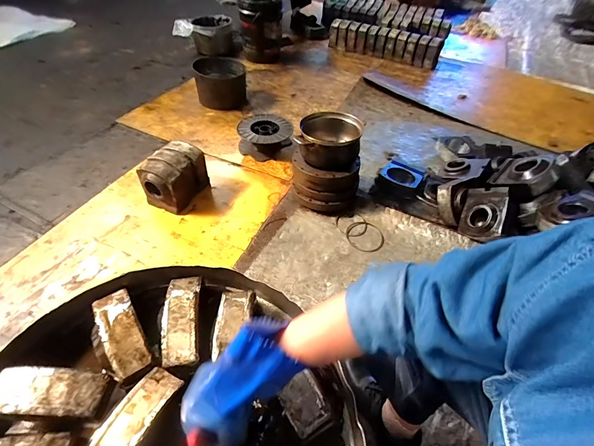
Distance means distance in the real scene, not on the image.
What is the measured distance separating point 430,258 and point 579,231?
3.217 ft

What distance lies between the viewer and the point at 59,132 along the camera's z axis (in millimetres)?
1682

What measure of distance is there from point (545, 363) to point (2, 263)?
57.44 inches

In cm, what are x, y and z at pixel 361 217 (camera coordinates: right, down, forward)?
(24.1, -2.2, 124.4)

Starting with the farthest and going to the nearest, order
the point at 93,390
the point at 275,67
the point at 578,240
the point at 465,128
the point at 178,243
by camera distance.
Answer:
1. the point at 275,67
2. the point at 465,128
3. the point at 178,243
4. the point at 93,390
5. the point at 578,240

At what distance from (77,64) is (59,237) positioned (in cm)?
164.1

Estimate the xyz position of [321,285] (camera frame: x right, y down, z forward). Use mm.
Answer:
(80, 200, 1067)

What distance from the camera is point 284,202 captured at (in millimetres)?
1261

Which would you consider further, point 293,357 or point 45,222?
point 45,222

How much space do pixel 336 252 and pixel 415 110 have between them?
110.4cm

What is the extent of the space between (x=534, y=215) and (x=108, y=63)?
101.91 inches

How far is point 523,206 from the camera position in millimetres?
1171

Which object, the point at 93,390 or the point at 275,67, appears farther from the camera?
the point at 275,67

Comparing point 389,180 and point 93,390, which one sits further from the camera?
point 389,180

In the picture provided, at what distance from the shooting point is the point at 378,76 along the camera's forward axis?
2.03 m

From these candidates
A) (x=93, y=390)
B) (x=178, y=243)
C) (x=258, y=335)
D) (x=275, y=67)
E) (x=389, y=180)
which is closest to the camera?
(x=258, y=335)

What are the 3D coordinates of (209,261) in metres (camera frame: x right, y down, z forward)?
(-0.303, 0.133, 1.143)

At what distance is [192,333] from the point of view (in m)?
0.56

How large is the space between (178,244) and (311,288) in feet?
1.62

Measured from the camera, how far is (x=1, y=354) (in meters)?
0.51

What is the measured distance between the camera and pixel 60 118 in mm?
1736

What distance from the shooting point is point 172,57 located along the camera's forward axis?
2.36m

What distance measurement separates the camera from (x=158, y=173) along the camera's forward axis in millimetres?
1168
